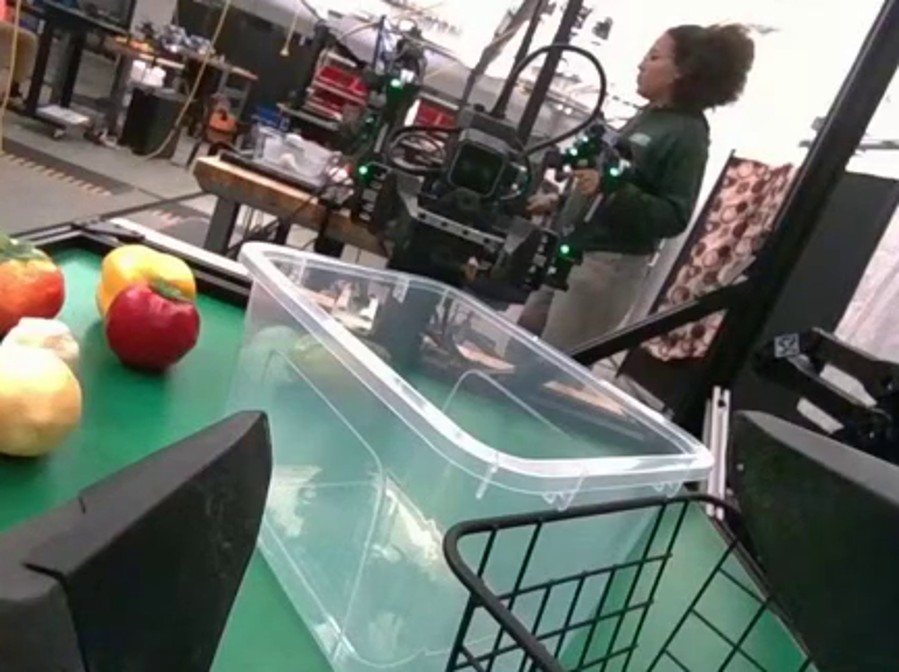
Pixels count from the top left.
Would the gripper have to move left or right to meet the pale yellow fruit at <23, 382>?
left

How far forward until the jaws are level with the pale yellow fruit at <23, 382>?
0.233 metres

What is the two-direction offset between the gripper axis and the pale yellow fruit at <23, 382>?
0.240 metres left / 0.095 metres down

